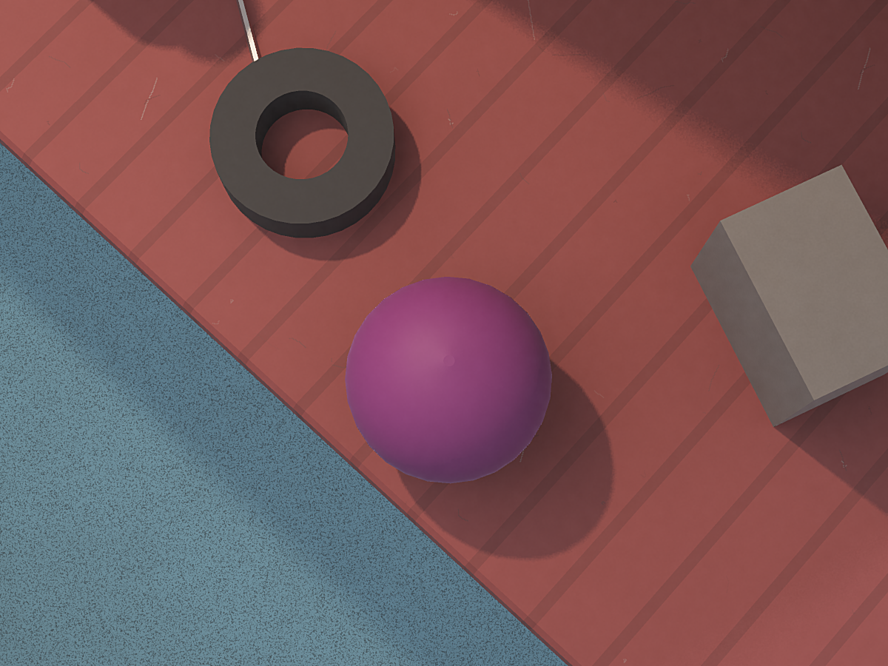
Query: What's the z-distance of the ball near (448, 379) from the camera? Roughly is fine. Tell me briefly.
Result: That's 47 cm.
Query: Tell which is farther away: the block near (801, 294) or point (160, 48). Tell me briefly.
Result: Point (160, 48) is the more distant one.
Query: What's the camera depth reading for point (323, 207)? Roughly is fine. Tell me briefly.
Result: 53 cm, roughly.
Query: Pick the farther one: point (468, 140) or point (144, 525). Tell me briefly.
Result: It's point (144, 525).
